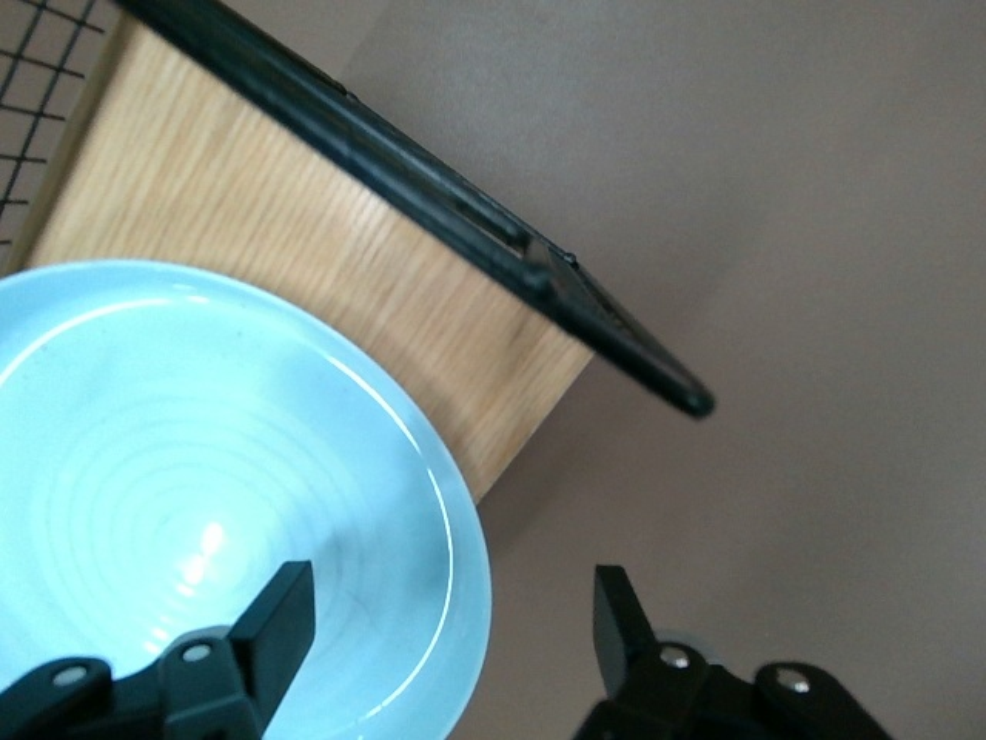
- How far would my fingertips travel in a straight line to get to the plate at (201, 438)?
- around 8.7 centimeters
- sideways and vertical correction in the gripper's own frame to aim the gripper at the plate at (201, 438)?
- left by 7.7 centimeters / up by 3.9 centimeters
